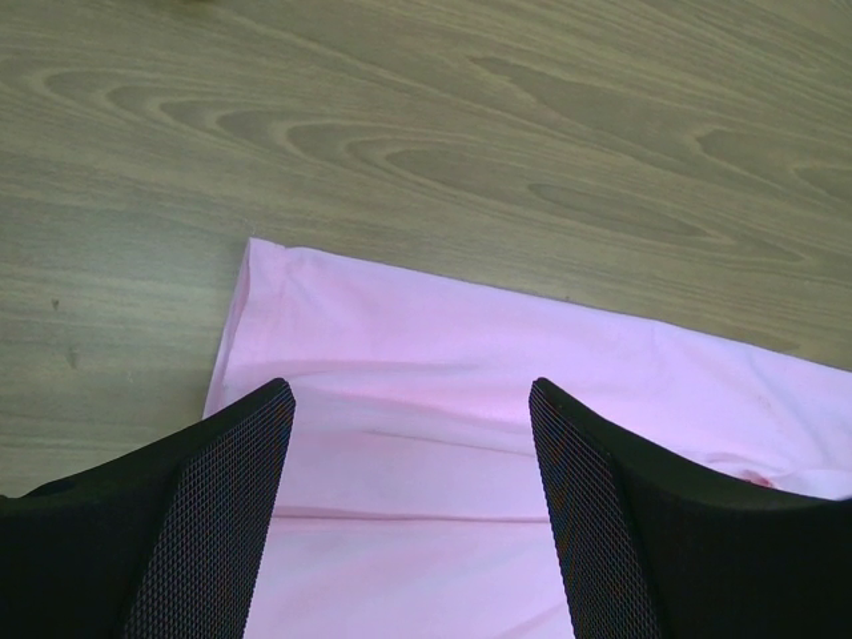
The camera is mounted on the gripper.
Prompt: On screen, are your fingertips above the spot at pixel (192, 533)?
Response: Yes

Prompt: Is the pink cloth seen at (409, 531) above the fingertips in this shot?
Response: No

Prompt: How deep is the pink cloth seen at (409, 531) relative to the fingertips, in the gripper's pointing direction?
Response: Approximately 0.6 inches

